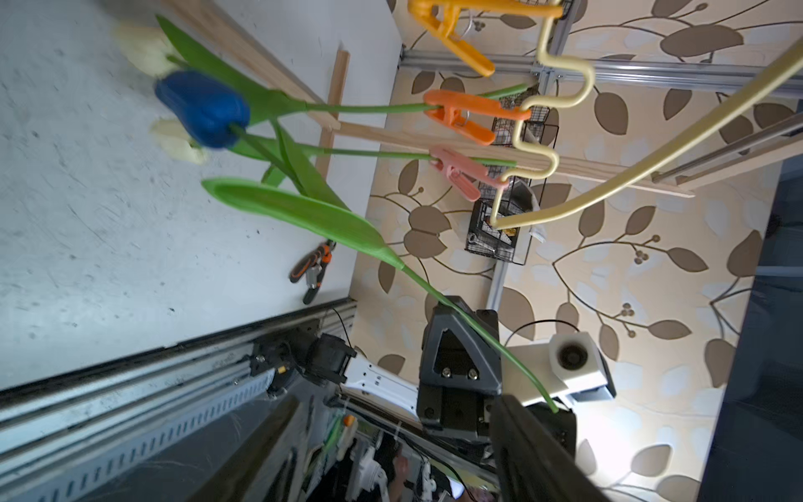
Operator: In standard image coordinates, where y grows downward, which of the stem at x=497, y=346 or the orange clip at x=453, y=101 has the smaller y value?
Robot: The orange clip.
Operator: Fill the blank with right or left so the sentence is incorrect for the camera view: 'The gripper is not to the ___ of the stem at x=497, y=346.'
Robot: Left.
